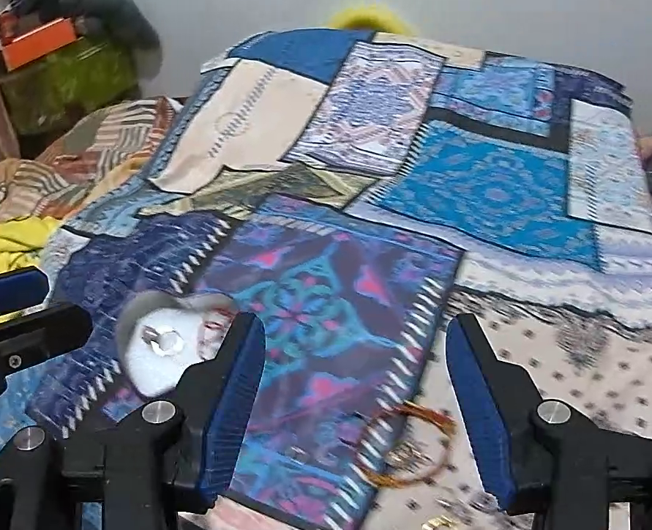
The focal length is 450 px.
Report the depth value at the point at 552,276.
Answer:
Maybe 35.9 centimeters.
Report the depth value at the point at 631,455.
Answer:
Maybe 6.6 centimeters.
Report the depth value at the point at 410,433.
Answer:
Maybe 27.3 centimeters.
